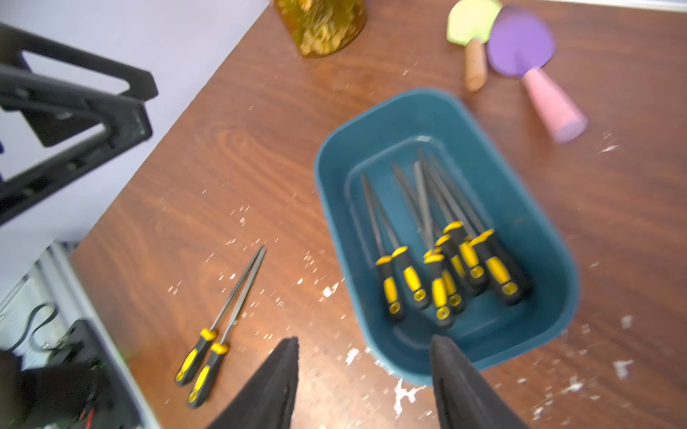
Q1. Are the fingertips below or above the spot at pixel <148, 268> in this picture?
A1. below

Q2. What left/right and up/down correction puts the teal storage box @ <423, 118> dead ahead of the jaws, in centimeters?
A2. right: 7.9, up: 5.6

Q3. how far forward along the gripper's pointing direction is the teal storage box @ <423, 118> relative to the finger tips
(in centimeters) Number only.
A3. 23.7

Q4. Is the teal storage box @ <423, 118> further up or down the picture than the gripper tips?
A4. up

